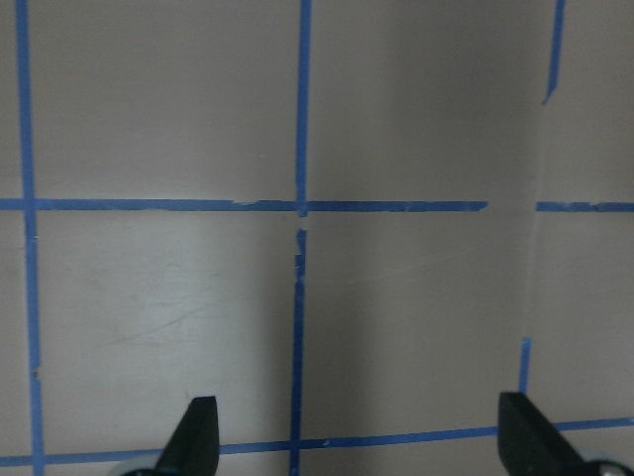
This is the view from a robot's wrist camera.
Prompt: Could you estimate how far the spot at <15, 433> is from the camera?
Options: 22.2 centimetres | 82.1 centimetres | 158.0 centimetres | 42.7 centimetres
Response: 42.7 centimetres

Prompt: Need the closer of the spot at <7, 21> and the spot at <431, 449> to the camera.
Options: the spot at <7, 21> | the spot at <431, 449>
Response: the spot at <7, 21>

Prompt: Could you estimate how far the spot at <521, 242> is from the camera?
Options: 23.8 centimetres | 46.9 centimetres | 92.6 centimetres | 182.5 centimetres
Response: 46.9 centimetres

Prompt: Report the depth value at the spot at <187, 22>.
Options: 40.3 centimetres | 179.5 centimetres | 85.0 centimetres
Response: 40.3 centimetres

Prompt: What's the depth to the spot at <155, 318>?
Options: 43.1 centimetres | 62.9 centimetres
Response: 43.1 centimetres

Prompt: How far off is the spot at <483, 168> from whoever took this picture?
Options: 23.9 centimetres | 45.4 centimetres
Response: 45.4 centimetres

